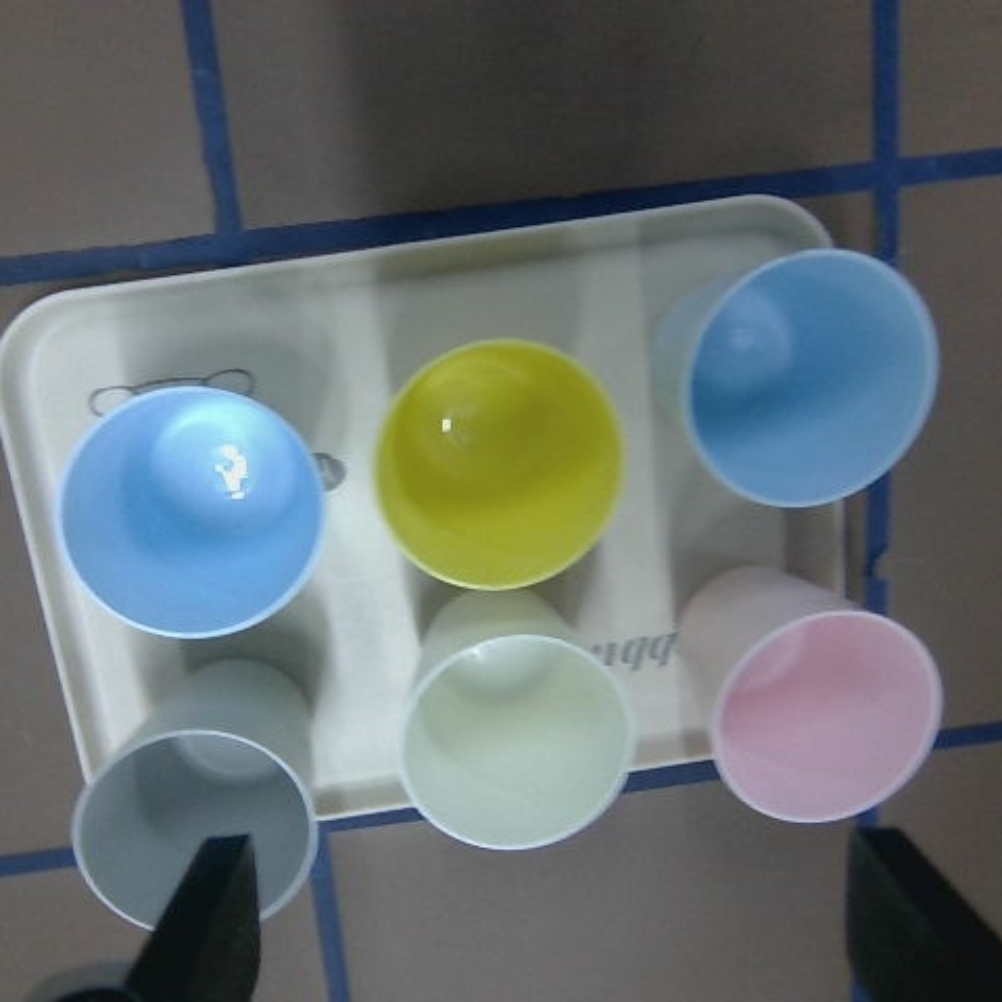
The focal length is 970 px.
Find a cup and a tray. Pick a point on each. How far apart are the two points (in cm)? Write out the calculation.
Cup: at (796, 366), depth ≈ 33.8 cm
Tray: at (314, 335), depth ≈ 35.0 cm
Offset in the image plane ≈ 17.1 cm
Depth offset = 35.0 − 33.8 = 1.2 cm
Total distance = √(offset in the image plane² + depth offset²) = √(17.1² + 1.2²) = 17.1 cm
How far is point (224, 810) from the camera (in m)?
0.350
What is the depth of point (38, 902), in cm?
40.1
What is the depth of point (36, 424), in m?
0.350
